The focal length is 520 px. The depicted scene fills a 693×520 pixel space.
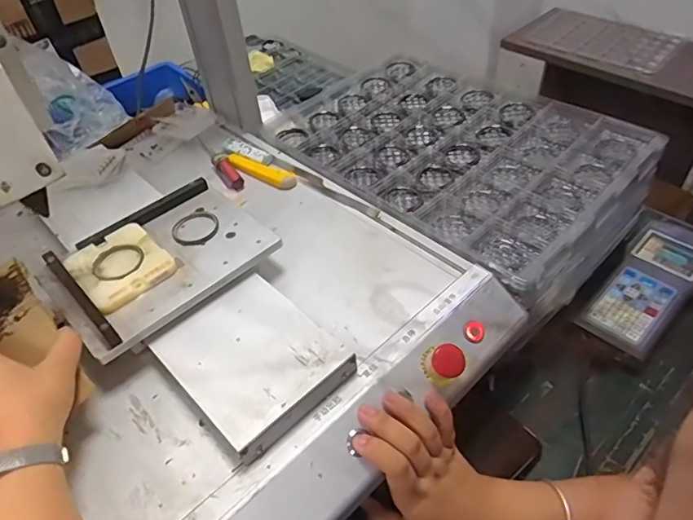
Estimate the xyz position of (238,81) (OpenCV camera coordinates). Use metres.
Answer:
(-0.146, -0.242, 0.698)

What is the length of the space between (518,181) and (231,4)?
40.6 cm

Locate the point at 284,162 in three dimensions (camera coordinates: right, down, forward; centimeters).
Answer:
(-8.1, -12.9, 68.1)

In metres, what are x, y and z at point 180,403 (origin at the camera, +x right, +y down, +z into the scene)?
(-0.140, 0.121, 0.434)

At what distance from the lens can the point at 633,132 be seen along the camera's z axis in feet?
2.034

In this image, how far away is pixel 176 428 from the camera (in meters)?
0.420

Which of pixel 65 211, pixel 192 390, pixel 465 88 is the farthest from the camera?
pixel 465 88

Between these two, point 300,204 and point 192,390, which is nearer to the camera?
point 192,390

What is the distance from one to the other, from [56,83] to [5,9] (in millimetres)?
131

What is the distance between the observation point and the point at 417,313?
1.575 ft

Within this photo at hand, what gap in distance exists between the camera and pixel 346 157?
688 millimetres

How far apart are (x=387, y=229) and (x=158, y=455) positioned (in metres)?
0.316

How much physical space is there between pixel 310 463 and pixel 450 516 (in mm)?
121

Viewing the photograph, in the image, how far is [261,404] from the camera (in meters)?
0.405

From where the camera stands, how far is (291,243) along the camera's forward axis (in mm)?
565

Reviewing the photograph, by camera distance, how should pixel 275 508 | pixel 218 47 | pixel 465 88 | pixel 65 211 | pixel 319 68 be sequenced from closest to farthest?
pixel 275 508
pixel 65 211
pixel 218 47
pixel 465 88
pixel 319 68

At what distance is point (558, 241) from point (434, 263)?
134mm

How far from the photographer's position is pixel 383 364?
44.3cm

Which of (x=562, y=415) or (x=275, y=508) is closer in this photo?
(x=275, y=508)

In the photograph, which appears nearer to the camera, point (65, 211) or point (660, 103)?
point (65, 211)

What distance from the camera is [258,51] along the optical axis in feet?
4.013

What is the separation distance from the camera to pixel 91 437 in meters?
0.419

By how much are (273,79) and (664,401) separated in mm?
942
